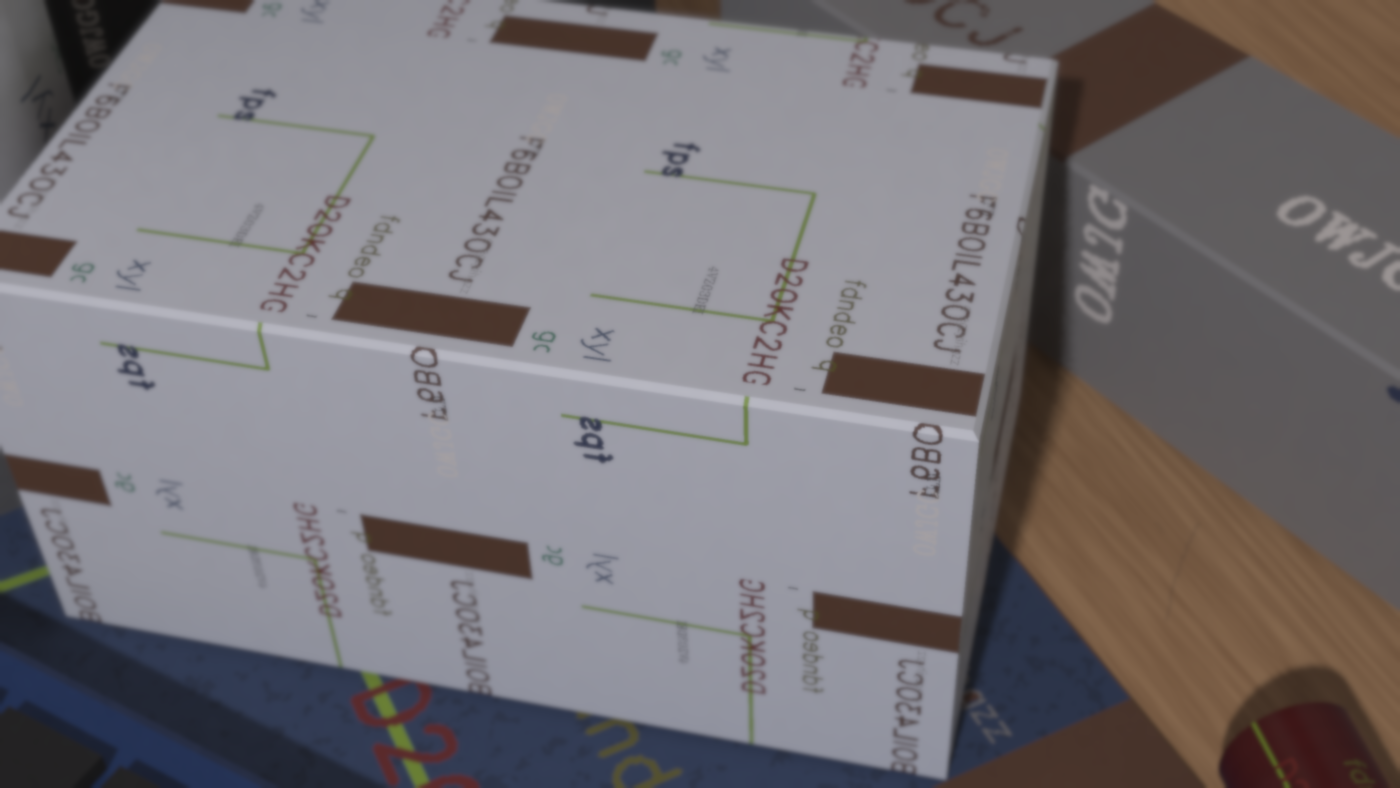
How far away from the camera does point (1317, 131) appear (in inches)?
11.80

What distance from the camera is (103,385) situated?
24.9 centimetres

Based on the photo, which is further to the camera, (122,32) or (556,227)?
(122,32)

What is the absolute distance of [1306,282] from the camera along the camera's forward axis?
275 mm

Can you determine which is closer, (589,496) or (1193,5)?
(589,496)

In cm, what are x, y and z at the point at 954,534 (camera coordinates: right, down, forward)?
(2.9, 1.6, 22.9)

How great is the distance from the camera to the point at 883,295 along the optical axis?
23.5 cm

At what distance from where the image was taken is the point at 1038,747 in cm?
26.6

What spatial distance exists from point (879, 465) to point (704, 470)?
2.1 centimetres

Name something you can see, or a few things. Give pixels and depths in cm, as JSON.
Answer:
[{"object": "box", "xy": [537, 354], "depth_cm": 22.9}]

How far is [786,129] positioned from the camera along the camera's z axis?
0.850 ft

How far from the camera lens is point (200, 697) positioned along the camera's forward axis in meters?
0.276

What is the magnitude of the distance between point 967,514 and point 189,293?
96 mm

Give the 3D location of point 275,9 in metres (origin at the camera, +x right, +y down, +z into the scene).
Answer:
(-0.060, -0.055, 0.283)

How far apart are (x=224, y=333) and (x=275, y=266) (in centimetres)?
1.1

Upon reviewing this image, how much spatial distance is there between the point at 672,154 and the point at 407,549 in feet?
0.201

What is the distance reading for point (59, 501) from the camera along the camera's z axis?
0.268 metres
